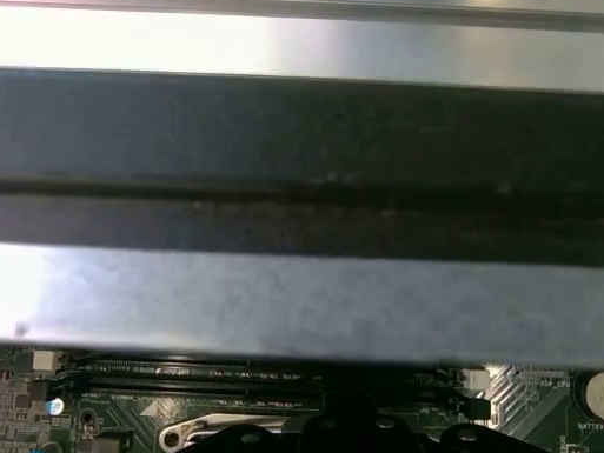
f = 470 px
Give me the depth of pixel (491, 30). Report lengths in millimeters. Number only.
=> 217
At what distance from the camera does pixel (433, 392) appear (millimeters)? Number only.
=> 171
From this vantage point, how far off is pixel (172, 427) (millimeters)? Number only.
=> 174
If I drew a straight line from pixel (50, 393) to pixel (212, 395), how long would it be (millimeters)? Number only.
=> 55
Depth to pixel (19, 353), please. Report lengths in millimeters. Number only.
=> 178
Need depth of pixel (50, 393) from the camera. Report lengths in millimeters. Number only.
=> 162
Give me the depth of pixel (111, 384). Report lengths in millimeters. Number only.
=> 176
